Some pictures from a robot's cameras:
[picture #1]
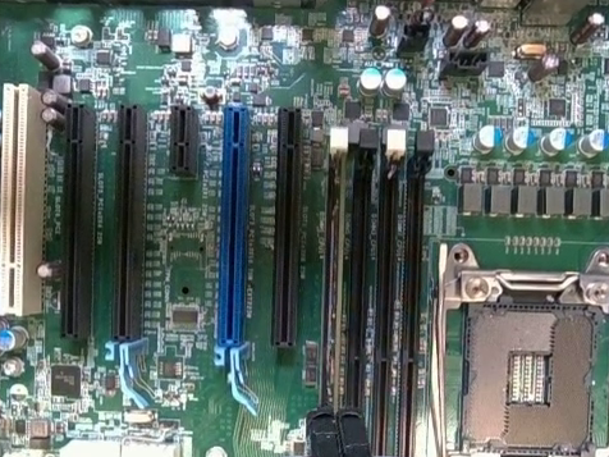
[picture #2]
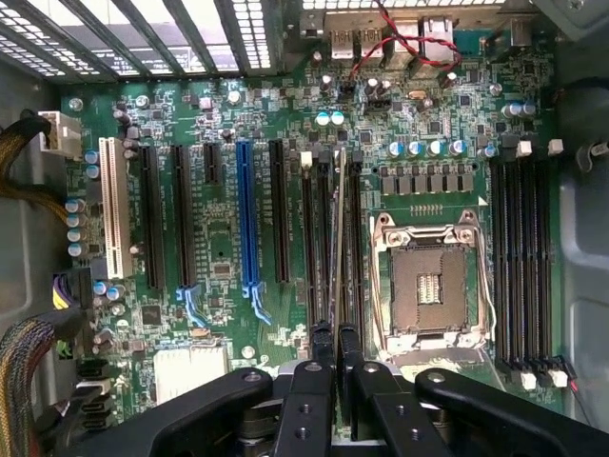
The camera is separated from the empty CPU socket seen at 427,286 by twenty-five centimetres.
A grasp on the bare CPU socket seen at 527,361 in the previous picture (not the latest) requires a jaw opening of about five centimetres.
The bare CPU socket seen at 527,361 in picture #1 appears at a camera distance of twenty centimetres.
